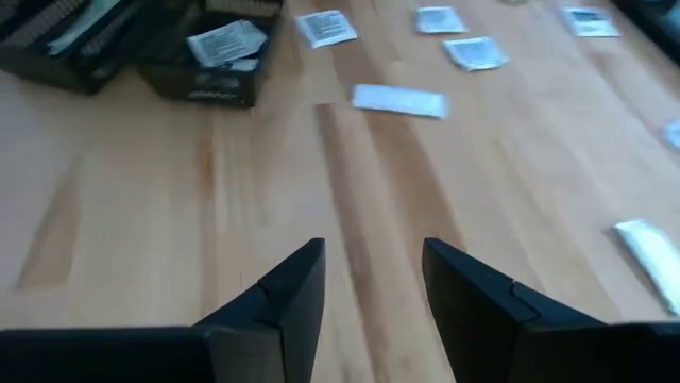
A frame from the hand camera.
With the spot at pixel 303,350 as zero, what's the depth of the spot at pixel 249,21? 0.29 metres
What distance is the spot at pixel 346,97 from the camera at? 0.32 metres
I'm trying to tell which is farther from the camera, the spot at pixel 391,321 or the spot at pixel 273,312. the spot at pixel 391,321
What's the camera's distance to the spot at pixel 474,86? 0.34 metres
Q: distance between the spot at pixel 474,86 and the spot at pixel 303,350? 0.33 metres
Please report the distance between the lens and the spot at pixel 657,75. 0.37 metres
